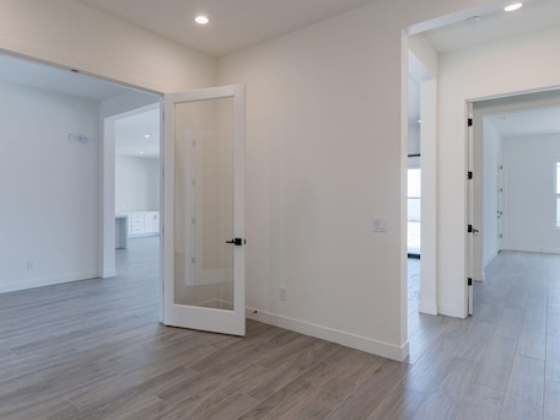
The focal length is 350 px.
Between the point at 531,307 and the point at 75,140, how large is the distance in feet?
23.1

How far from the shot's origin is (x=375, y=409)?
241 cm

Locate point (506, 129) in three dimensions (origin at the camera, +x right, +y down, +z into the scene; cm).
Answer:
(528, -192, 873)

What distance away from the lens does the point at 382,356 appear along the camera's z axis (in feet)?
10.4

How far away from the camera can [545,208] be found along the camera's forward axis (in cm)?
958

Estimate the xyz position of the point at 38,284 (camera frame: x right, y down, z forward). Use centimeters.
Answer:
(-373, 114, 513)

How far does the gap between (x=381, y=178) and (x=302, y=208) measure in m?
0.85

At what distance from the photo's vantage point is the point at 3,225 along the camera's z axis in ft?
15.6

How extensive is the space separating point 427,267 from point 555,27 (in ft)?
9.06

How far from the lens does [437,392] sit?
2.66m

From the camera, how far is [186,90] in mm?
3887

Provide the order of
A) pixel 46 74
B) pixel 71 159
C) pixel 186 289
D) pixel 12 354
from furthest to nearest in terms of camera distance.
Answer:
1. pixel 71 159
2. pixel 46 74
3. pixel 186 289
4. pixel 12 354

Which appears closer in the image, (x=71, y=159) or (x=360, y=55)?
(x=360, y=55)

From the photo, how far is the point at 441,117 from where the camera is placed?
14.2 feet

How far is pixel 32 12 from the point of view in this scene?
8.43 feet

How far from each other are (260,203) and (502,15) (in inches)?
115

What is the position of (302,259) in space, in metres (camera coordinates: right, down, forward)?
(0.22, 0.51, 3.67)

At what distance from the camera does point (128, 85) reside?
3313 millimetres

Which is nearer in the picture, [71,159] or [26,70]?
[26,70]

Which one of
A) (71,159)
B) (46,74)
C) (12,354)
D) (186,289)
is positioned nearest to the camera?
(12,354)

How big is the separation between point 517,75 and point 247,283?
3654 mm

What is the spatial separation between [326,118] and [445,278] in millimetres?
2416

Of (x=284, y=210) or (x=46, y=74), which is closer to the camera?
(x=284, y=210)
